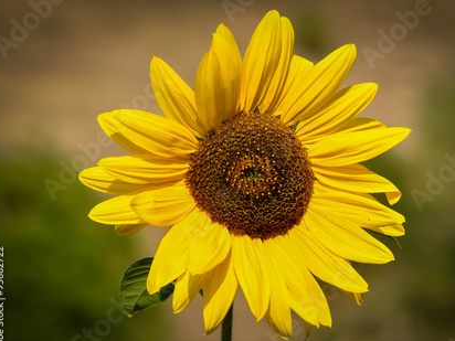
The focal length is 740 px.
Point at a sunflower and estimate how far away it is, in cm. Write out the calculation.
Pixel: (253, 179)
Edges: (151, 82), (366, 283)
Span in pixels = sqrt((366 - 151)**2 + (283 - 82)**2) = 294 px
Real span ~ 13.6 cm
Distance from the camera = focal length * real span / span in pixels = 740 * 13.6 / 294 = 34.2 cm
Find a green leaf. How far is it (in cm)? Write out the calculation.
Pixel: (138, 288)
Edges: (131, 316), (145, 258)
Span in pixels = sqrt((145 - 131)**2 + (316 - 258)**2) = 60 px
Real span ~ 2.6 cm
Distance from the camera = focal length * real span / span in pixels = 740 * 2.6 / 60 = 32.1 cm
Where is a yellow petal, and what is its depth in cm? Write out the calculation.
Pixel: (219, 81)
Edges: (208, 130), (224, 27)
Span in pixels = sqrt((224 - 208)**2 + (130 - 27)**2) = 104 px
Real span ~ 4.6 cm
Distance from the camera = focal length * real span / span in pixels = 740 * 4.6 / 104 = 32.7 cm
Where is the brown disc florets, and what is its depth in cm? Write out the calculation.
Pixel: (252, 176)
Edges: (211, 130), (295, 224)
Span in pixels = sqrt((295 - 211)**2 + (224 - 130)**2) = 126 px
Real span ~ 6.0 cm
Distance from the camera = focal length * real span / span in pixels = 740 * 6.0 / 126 = 35.2 cm
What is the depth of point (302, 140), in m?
0.357
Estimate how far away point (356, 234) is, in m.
0.352
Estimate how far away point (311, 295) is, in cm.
34.2
